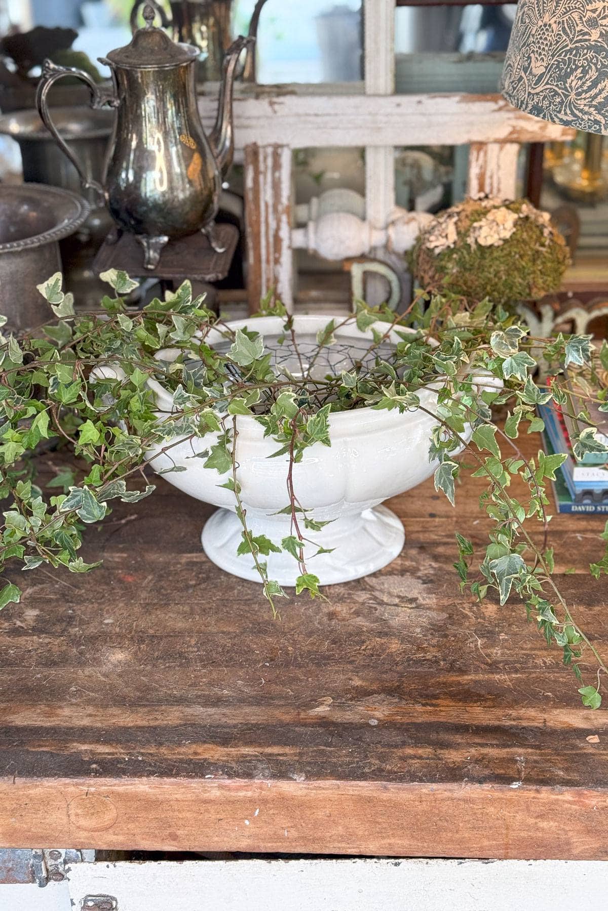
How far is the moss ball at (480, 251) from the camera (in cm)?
116.8
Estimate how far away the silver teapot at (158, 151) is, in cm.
108.5
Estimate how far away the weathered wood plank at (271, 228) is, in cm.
139.3
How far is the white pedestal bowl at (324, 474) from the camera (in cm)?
85.7
